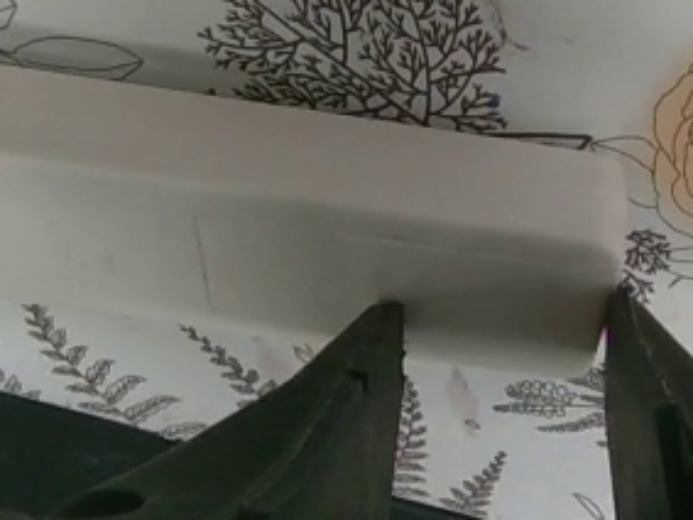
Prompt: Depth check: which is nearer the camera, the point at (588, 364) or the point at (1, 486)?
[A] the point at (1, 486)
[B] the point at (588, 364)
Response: B

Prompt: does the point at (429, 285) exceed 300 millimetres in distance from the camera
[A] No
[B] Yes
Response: A

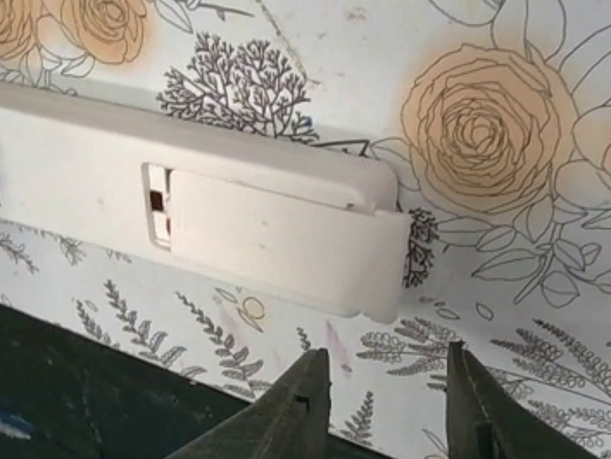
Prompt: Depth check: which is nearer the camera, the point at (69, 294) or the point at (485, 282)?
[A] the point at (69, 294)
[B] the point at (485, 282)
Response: B

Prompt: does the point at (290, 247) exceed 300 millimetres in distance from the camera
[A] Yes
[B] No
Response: B

